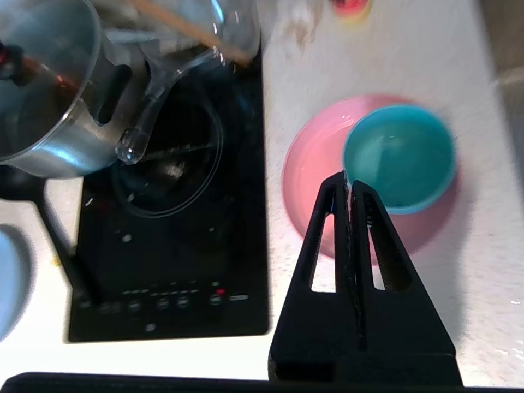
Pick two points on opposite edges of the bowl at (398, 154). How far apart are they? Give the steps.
Actual size ≈ 11.6 cm
Edges: (357, 123), (445, 189)
Apparent size = √((445 - 357)² + (189 - 123)²) = 110 px
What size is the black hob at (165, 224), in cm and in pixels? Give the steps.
Actual size ≈ 32.0 cm
Edges: (162, 109), (168, 338)
Apparent size = √((168 - 162)² + (338 - 109)²) = 229 px
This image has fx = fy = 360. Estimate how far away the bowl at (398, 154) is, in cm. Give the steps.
Depth = focal length · actual size / apparent size = 360 · 11.6 / 110 = 38.0 cm
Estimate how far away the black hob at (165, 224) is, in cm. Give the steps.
Depth = focal length · actual size / apparent size = 360 · 32.0 / 229 = 50.3 cm
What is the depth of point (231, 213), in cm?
45.3
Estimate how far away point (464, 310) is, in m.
0.353
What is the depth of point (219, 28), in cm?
47.0
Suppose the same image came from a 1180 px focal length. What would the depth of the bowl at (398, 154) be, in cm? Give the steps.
Depth = focal length · actual size / apparent size = 1180 · 11.6 / 110 = 124.4 cm
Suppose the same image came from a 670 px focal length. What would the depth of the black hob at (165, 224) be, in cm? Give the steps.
Depth = focal length · actual size / apparent size = 670 · 32.0 / 229 = 93.6 cm
